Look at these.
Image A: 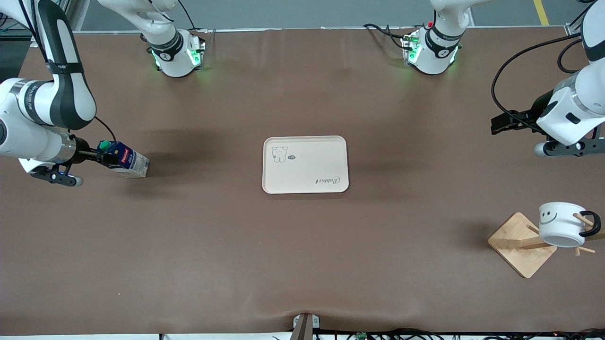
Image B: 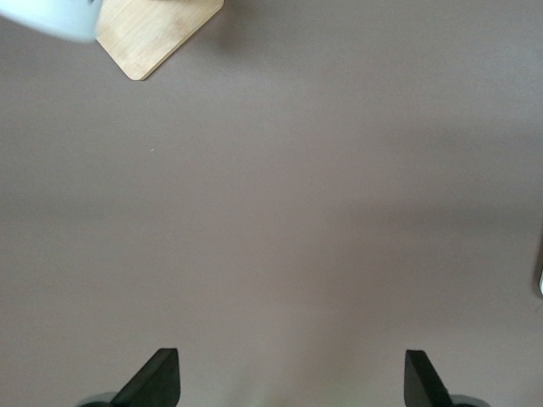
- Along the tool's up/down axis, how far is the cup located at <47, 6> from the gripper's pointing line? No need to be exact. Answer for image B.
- Move 19 centimetres up.
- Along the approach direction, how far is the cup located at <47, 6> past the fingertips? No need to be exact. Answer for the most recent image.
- Roughly 9 centimetres ahead of the tips.
